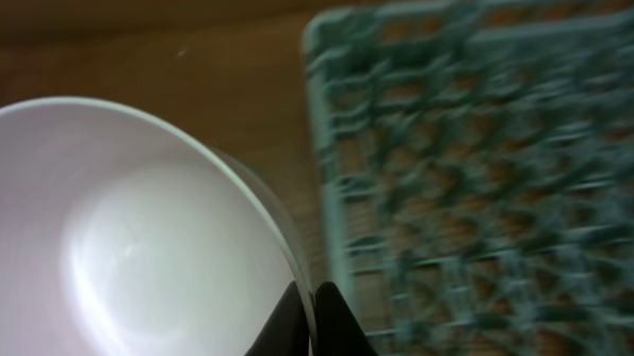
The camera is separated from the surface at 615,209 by 315mm.
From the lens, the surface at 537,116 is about 351mm away.
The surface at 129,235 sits 125mm from the camera.
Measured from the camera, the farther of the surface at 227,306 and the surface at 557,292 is the surface at 557,292.
